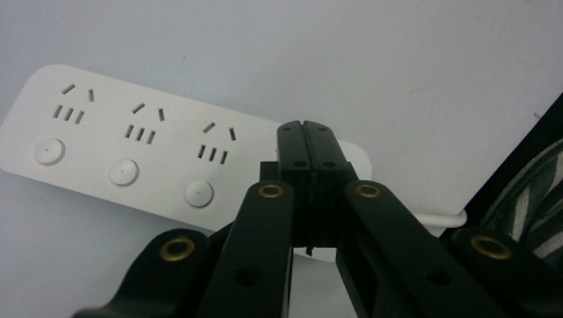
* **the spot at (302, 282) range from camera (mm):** 172
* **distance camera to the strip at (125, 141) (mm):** 161
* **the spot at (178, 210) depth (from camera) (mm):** 153
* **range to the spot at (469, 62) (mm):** 220
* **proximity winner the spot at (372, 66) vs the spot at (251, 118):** spot at (251, 118)
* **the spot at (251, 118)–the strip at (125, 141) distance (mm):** 72
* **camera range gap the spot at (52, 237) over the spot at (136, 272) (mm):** 120
